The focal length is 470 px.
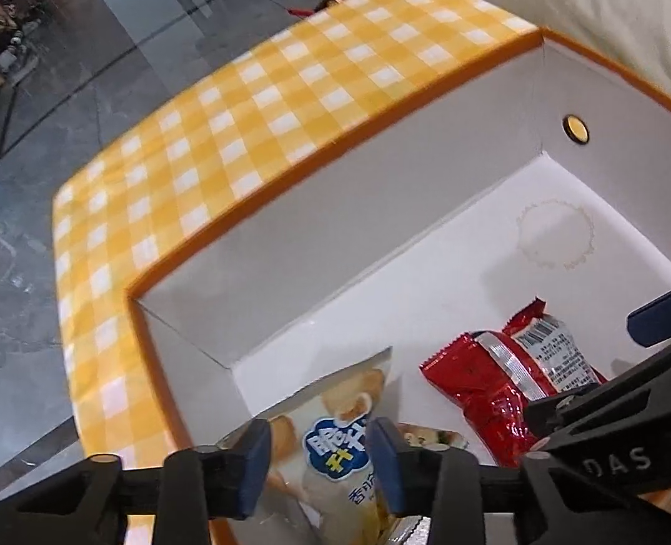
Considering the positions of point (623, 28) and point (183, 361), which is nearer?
point (183, 361)

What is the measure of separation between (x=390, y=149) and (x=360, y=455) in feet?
0.53

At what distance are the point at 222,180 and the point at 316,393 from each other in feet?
0.85

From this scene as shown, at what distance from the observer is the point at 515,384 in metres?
0.23

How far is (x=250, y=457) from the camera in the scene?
0.10m

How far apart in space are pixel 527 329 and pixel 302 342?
144 mm

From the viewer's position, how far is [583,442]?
0.09 meters

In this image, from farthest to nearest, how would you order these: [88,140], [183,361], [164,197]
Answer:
[88,140]
[164,197]
[183,361]

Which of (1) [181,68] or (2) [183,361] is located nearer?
(2) [183,361]

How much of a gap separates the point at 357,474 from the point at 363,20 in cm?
50.3

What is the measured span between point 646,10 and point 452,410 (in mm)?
564

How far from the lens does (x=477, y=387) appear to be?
0.781 feet

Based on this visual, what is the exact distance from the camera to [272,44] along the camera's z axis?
0.53m

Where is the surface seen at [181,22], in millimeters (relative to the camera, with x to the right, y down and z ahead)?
(-670, -1134, 1797)

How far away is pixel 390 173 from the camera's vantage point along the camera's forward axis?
0.865 feet

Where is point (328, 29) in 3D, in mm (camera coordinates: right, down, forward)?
(-6, -298, 515)

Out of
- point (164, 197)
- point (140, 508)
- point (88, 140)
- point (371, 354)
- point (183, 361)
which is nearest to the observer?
point (140, 508)

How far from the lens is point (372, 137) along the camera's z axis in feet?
0.78

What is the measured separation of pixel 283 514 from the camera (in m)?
0.20

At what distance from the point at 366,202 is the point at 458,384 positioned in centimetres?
11.6

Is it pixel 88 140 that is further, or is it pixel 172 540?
pixel 88 140

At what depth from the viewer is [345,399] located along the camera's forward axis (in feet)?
0.74

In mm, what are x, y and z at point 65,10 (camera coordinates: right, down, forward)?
(-2282, -2341, 3079)
